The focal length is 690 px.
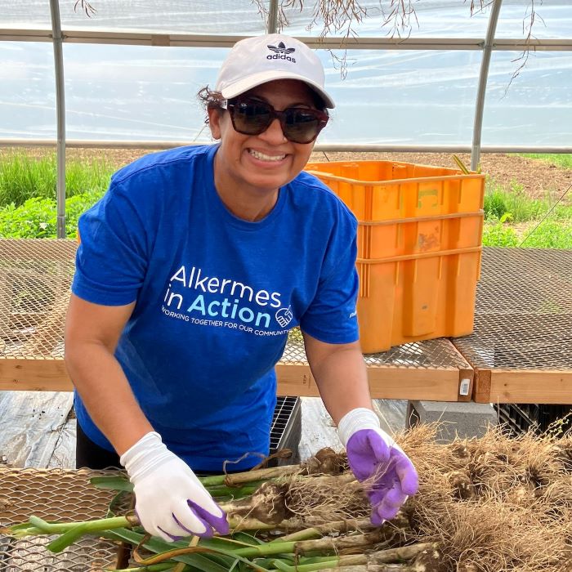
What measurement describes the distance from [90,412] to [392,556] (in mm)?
646

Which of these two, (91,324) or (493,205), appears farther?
(493,205)

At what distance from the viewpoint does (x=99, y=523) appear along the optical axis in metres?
1.27

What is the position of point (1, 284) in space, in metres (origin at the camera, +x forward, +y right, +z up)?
(3.66, -1.51, 0.01)

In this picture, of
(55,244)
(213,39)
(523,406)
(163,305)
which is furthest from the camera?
(213,39)

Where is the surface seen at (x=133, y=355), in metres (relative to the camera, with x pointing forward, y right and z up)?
(1.59, -0.35, -0.16)

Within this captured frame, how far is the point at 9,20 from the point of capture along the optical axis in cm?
520

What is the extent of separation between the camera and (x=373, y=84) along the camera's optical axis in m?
5.74

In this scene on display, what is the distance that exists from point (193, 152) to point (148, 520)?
2.56 ft

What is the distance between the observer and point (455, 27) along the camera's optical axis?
5.51m

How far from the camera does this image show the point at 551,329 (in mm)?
3318

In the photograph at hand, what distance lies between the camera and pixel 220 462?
173 centimetres

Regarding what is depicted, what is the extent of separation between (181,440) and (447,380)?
57.3 inches

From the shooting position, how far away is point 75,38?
5.28 meters

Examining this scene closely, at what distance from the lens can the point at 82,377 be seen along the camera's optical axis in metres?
1.37

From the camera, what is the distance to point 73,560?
4.33 feet

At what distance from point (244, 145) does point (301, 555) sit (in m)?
0.80

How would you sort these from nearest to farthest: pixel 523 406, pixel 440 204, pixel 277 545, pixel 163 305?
pixel 277 545 < pixel 163 305 < pixel 440 204 < pixel 523 406

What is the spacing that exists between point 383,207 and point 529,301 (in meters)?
1.39

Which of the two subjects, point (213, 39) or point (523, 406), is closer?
point (523, 406)

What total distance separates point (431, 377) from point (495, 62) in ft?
12.4

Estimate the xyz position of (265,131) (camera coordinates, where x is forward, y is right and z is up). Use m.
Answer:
(1.38, -0.04, 0.31)

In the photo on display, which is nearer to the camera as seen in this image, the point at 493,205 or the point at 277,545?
the point at 277,545
